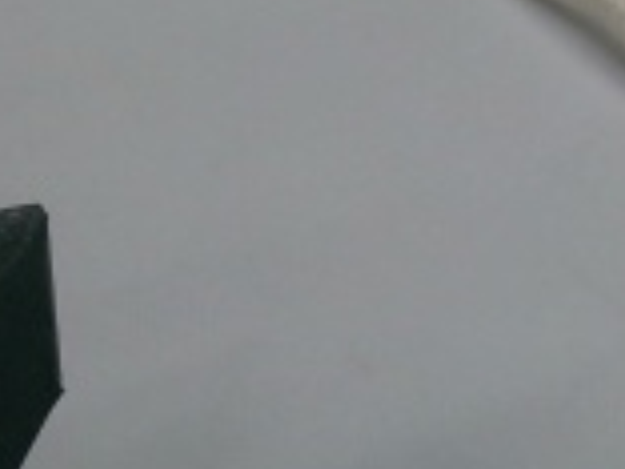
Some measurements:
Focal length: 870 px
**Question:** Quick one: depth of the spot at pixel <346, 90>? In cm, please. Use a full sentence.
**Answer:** The camera is separated from the spot at pixel <346, 90> by 25.6 cm.

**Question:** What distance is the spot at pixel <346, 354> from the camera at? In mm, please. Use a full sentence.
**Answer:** The depth of the spot at pixel <346, 354> is 193 mm.

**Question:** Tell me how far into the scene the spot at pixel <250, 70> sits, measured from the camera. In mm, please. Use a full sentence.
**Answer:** Relative to the camera, the spot at pixel <250, 70> sits at a depth of 260 mm.

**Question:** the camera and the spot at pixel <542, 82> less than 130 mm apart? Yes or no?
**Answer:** No.

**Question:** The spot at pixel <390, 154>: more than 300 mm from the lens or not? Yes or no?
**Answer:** No.

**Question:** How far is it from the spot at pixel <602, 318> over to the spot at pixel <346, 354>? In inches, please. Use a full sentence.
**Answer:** The spot at pixel <346, 354> lies at a distance from the spot at pixel <602, 318> of about 2.4 in.

